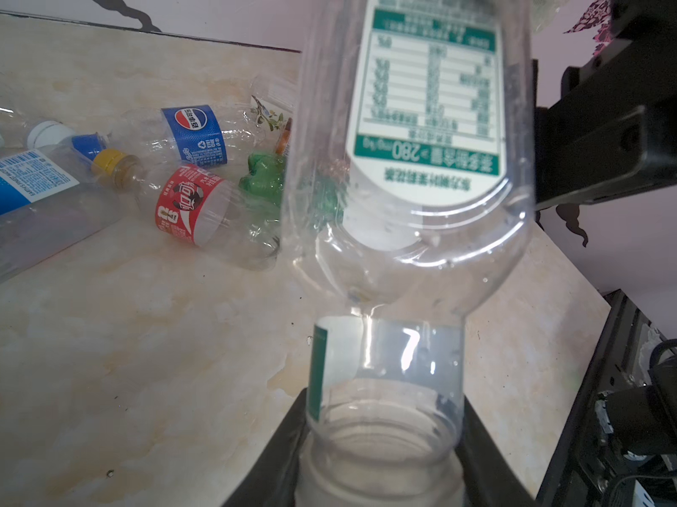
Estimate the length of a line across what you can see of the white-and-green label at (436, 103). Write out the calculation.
Actual size: about 3.7 cm
Endpoints: (352, 103), (502, 103)
Apparent size = 502 - 352 = 150 px
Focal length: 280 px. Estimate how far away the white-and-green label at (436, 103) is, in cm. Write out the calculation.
Distance from the camera = focal length * actual size / apparent size = 280 * 3.7 / 150 = 6.9 cm
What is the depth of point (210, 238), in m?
0.253
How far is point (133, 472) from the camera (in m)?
0.176
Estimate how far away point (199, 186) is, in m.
0.234
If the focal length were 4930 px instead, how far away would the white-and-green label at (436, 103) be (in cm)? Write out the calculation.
Distance from the camera = focal length * actual size / apparent size = 4930 * 3.7 / 150 = 121.6 cm
